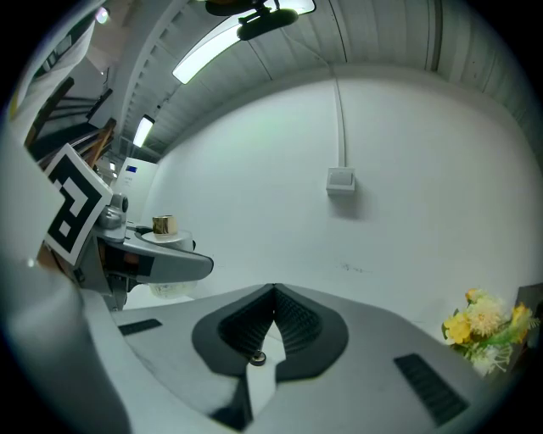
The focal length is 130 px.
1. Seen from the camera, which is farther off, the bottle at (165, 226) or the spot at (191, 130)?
The spot at (191, 130).
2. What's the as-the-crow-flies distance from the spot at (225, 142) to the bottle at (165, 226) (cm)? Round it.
93 cm.
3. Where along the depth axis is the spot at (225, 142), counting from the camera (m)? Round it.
0.83 m.
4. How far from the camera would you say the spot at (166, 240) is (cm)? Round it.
11 cm.
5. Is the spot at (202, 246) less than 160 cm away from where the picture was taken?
Yes.
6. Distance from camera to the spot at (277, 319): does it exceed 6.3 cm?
Yes.
